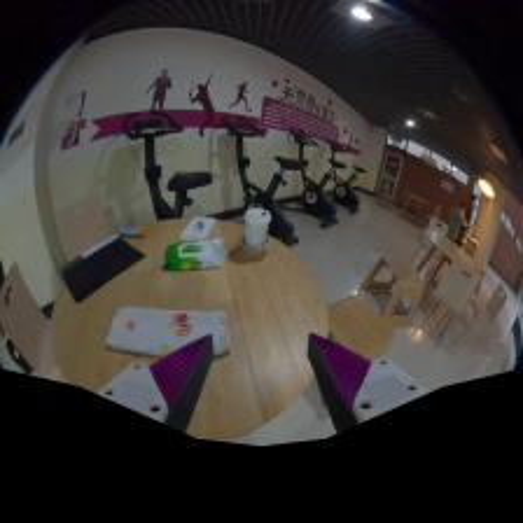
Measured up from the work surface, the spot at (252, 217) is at 14.3 cm.
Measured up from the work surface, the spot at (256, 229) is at 9.9 cm.
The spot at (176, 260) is 2.8 cm above the work surface.
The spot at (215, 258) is 3.0 cm above the work surface.
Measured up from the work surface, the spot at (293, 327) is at 0.0 cm.
